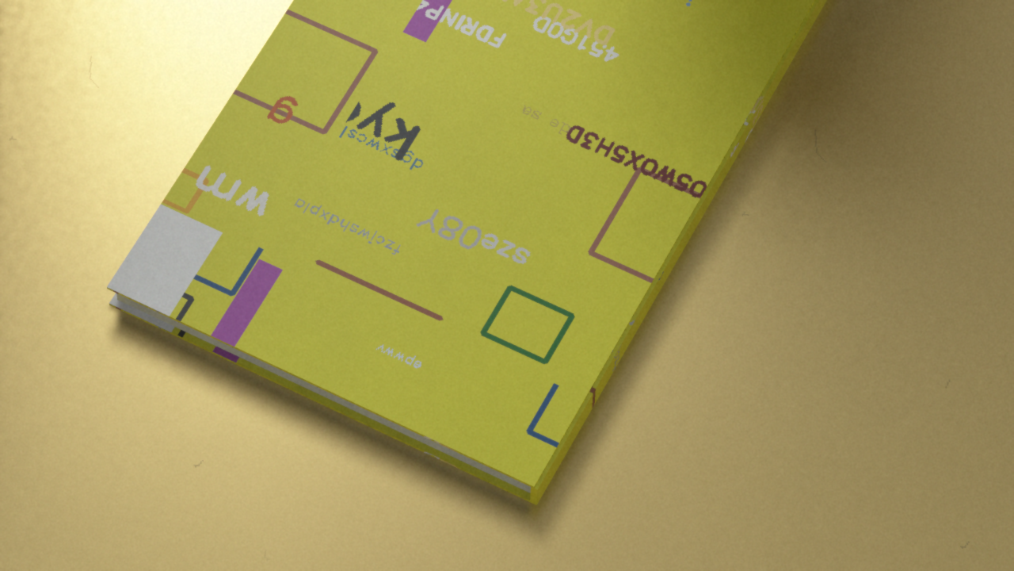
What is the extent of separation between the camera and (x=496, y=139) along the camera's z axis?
1.168m

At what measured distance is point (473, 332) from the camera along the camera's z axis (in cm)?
113.8

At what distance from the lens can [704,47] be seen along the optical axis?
118.4 centimetres

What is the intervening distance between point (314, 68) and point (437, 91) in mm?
35

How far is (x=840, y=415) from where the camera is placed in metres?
1.138

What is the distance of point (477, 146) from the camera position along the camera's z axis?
116.7cm

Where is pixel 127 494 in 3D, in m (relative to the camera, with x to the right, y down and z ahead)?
(-0.102, 0.056, 1.124)

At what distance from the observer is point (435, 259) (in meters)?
1.149

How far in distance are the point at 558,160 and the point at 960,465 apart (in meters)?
0.141

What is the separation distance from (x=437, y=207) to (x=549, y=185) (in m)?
0.032

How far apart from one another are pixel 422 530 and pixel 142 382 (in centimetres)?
8.8

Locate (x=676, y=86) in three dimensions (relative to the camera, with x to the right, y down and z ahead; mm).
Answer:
(47, -56, 1178)

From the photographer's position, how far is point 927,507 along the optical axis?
3.690 feet

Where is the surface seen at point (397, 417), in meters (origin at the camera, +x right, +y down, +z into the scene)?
(-0.029, 0.035, 1.125)

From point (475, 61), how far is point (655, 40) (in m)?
0.051

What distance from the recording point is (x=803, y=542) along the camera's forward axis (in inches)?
44.06

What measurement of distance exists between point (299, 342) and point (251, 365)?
16mm

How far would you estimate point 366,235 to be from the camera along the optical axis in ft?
3.781
